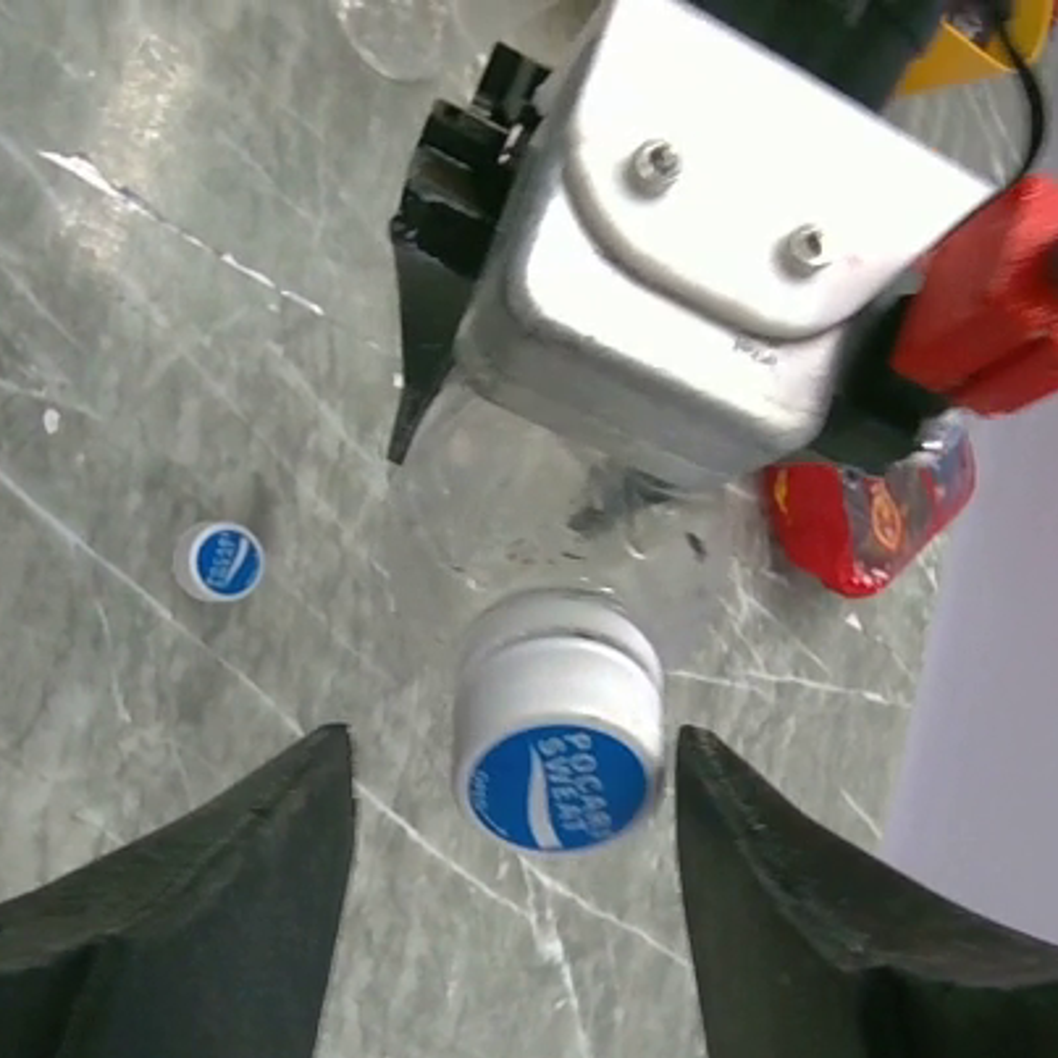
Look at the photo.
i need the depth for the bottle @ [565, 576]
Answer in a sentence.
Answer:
The camera is 15.7 cm from the bottle @ [565, 576].
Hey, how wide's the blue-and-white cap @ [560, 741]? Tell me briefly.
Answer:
2.9 cm wide.
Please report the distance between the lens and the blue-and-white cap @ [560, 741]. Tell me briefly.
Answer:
Somewhere near 13.9 cm.
